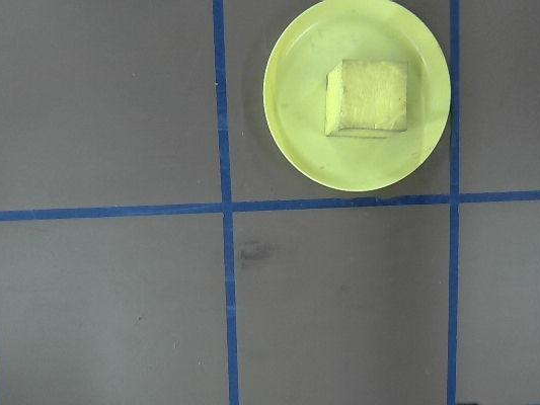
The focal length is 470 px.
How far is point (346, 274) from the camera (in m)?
0.490
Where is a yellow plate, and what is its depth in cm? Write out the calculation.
Pixel: (335, 30)
Edge pixels: (263, 95), (449, 95)
Size in pixels = 449 - 263 = 186 px
Real size ~ 18.3 cm
Distance from the camera = focal length * real size / size in pixels = 470 * 18.3 / 186 = 46.2 cm
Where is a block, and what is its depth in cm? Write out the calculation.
Pixel: (365, 90)
Edge pixels: (326, 98), (405, 98)
Size in pixels = 405 - 326 = 79 px
Real size ~ 7.4 cm
Distance from the camera = focal length * real size / size in pixels = 470 * 7.4 / 79 = 44.0 cm
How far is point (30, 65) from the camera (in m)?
0.440
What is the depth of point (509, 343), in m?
0.515
